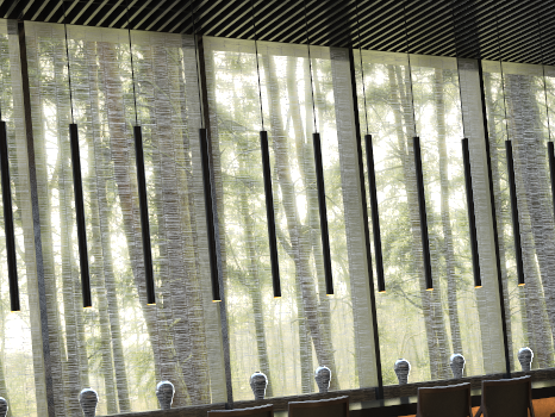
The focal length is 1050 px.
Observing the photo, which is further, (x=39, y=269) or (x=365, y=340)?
(x=365, y=340)

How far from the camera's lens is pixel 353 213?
9.90 meters

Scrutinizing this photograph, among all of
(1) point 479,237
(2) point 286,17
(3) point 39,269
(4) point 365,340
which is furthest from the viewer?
(1) point 479,237

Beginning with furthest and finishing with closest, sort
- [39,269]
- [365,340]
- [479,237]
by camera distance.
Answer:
[479,237]
[365,340]
[39,269]

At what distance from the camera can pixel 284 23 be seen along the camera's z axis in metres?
9.27

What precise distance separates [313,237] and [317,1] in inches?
623

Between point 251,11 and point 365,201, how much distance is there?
2.04 meters

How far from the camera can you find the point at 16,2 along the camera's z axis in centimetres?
824

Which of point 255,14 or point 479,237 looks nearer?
point 255,14

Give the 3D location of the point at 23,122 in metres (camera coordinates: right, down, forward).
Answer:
(-1.98, -0.66, 8.56)

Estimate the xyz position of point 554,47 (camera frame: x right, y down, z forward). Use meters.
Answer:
(2.73, -1.59, 10.42)

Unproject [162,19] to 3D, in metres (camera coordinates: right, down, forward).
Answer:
(-0.93, -1.53, 8.96)

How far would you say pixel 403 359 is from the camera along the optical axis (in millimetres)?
9743

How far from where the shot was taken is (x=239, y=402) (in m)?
8.95

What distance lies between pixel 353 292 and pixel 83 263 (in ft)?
10.9

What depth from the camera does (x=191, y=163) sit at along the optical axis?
914 centimetres

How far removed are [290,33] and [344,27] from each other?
479mm

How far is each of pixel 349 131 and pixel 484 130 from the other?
5.01 feet

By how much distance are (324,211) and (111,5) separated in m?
2.29

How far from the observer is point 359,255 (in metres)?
9.72

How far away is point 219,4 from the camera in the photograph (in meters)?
8.69

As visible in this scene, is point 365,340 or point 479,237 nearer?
point 365,340

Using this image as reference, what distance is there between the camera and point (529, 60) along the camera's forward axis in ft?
35.3
